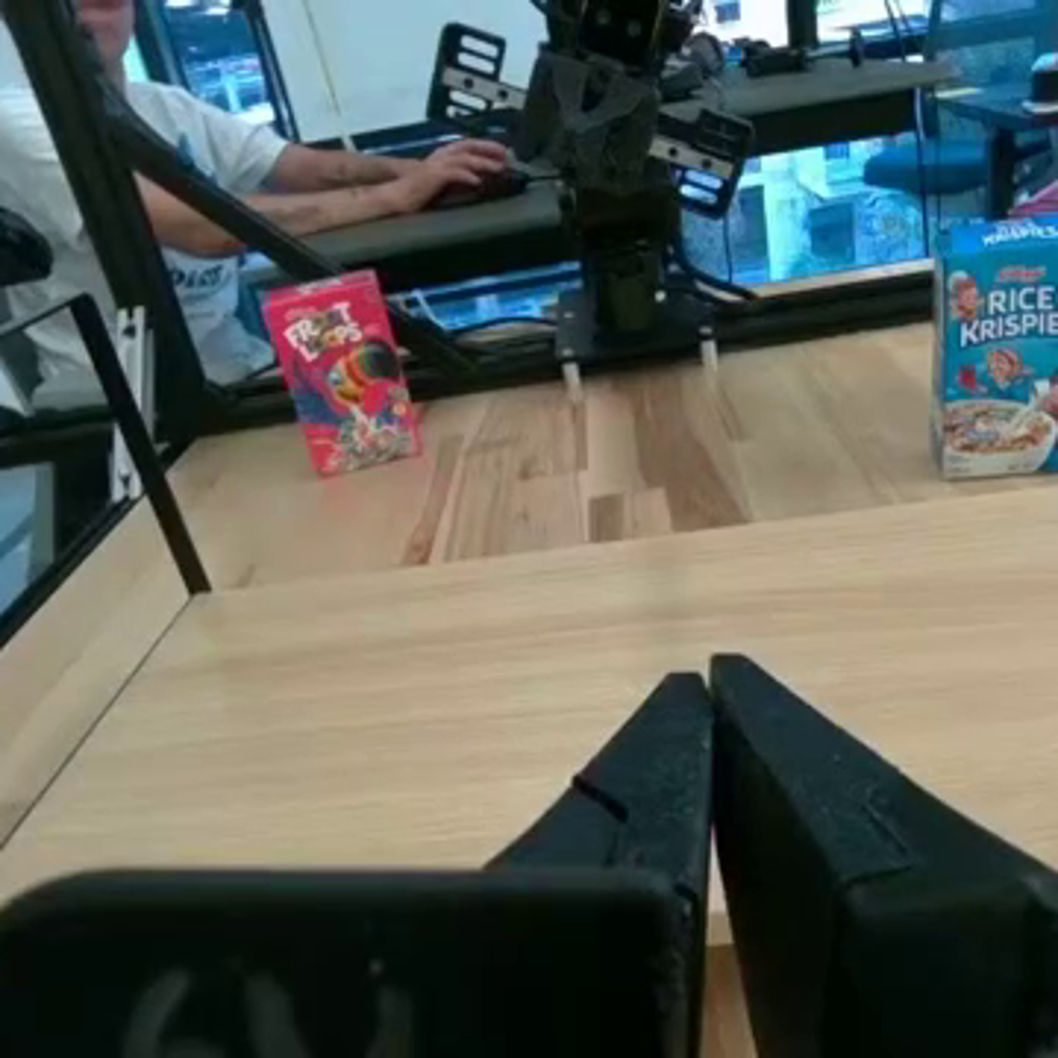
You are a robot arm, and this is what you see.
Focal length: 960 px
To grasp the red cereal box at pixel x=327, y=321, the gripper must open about 7.0 cm.
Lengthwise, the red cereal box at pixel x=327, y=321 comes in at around 12.2 cm.
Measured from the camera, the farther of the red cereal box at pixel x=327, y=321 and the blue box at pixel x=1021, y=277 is the red cereal box.
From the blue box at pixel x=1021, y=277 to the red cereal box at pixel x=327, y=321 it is 40.8 cm.
